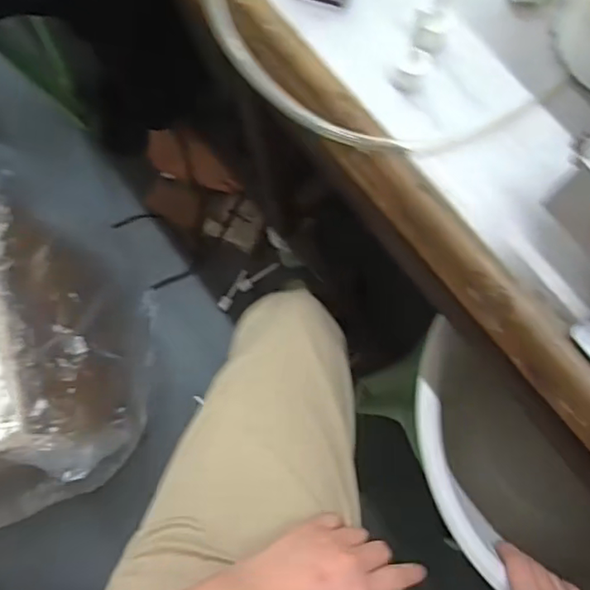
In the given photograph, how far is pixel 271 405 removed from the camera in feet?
1.57

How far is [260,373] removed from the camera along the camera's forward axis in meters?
0.49

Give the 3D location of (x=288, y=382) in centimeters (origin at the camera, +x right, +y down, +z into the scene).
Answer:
(-0.3, 7.4, 48.8)

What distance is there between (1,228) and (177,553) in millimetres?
370

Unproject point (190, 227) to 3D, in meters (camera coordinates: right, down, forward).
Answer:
(-0.185, -0.123, 1.072)

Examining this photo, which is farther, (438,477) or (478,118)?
(438,477)

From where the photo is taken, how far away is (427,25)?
0.35 m

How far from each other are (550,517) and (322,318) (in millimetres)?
305

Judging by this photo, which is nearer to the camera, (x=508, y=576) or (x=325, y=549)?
(x=325, y=549)

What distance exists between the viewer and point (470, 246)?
32.8 cm

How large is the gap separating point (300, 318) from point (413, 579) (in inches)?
9.27

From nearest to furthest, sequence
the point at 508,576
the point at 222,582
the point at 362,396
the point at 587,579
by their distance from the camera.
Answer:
the point at 222,582 < the point at 508,576 < the point at 587,579 < the point at 362,396

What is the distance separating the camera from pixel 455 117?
1.161 ft

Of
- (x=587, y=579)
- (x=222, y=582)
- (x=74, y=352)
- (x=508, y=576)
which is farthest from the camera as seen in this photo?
(x=74, y=352)

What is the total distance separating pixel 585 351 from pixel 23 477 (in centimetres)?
69.4

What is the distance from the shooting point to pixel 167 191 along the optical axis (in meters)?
1.08

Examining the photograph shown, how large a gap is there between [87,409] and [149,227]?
0.57 meters

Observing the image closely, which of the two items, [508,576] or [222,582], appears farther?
[508,576]

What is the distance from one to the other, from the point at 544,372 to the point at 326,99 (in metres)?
0.21

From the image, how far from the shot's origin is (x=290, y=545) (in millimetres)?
371

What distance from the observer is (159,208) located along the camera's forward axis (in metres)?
1.10

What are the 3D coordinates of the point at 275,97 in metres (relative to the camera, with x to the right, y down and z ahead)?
(-0.010, -0.114, 0.333)

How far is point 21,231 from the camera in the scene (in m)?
0.62
